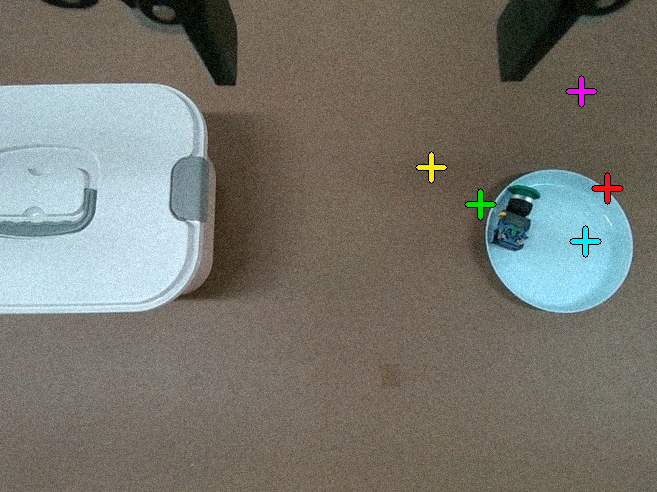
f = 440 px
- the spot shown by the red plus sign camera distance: 583 millimeters.
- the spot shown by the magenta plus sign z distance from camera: 607 millimeters.
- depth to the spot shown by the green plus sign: 585 millimeters.
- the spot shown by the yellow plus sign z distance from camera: 596 millimeters.
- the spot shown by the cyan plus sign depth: 571 millimeters.
